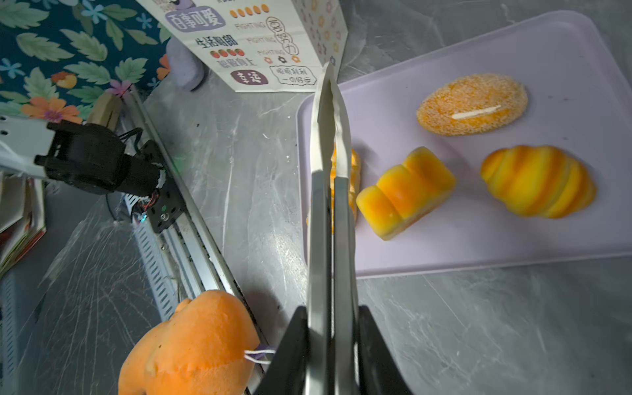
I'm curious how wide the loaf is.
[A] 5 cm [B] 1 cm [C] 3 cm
[A] 5 cm
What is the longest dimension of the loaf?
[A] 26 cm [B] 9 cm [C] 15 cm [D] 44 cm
[B] 9 cm
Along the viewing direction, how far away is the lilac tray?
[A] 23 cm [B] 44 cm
[A] 23 cm
